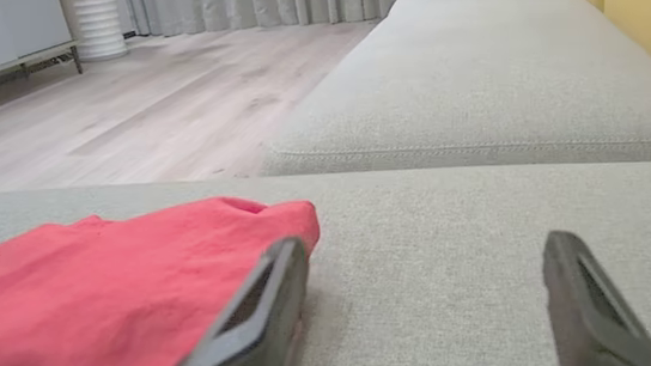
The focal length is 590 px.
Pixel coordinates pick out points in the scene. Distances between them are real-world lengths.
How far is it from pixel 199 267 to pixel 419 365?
106 millimetres

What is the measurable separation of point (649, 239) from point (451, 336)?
144mm

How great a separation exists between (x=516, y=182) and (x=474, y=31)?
665mm

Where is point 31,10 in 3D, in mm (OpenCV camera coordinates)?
(-1291, -767, 2863)

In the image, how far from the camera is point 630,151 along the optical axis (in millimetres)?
581

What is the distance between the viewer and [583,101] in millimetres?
648

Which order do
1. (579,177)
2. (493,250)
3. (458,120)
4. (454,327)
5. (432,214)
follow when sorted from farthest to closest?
(458,120) → (579,177) → (432,214) → (493,250) → (454,327)

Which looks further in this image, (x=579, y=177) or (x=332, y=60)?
(x=332, y=60)

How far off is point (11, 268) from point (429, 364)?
20.6 cm

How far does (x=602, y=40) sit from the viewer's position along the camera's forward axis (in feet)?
3.019

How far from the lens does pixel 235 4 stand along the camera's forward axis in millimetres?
3939

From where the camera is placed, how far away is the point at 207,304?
25.1 centimetres

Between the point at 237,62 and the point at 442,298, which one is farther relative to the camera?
the point at 237,62

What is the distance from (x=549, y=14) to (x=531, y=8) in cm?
7.9

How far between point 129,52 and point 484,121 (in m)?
3.292

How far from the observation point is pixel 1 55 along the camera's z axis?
2682 mm

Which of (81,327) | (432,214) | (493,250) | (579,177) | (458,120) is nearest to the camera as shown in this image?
(81,327)

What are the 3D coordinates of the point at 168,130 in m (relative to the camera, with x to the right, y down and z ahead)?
(-0.501, -0.167, 2.023)

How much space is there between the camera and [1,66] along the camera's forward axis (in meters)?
2.678

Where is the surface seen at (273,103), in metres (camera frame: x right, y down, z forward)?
(-0.178, -0.283, 2.175)

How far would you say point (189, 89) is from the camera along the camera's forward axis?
255.4 cm

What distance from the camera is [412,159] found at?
64.2cm
